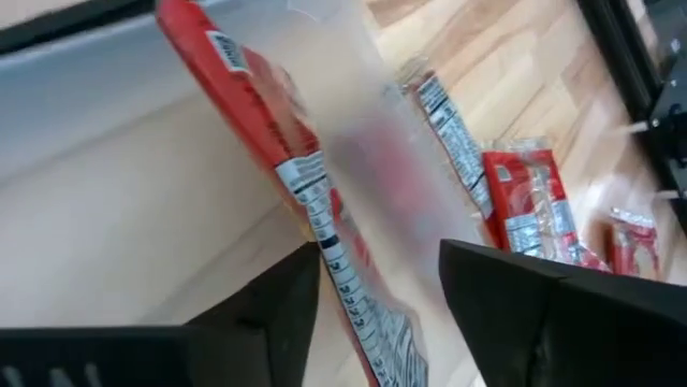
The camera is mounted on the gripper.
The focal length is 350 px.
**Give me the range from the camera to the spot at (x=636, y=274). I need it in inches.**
Its depth is about 15 in.

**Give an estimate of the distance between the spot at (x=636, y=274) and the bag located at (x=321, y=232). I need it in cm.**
43 cm or so.

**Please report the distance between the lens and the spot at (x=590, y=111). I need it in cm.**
The depth is 40 cm.

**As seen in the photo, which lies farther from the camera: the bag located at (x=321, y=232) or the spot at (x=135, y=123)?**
Farther: the spot at (x=135, y=123)

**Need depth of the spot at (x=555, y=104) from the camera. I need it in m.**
Roughly 0.36 m from the viewpoint.

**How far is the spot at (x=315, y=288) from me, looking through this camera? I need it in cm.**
Depth: 10 cm.

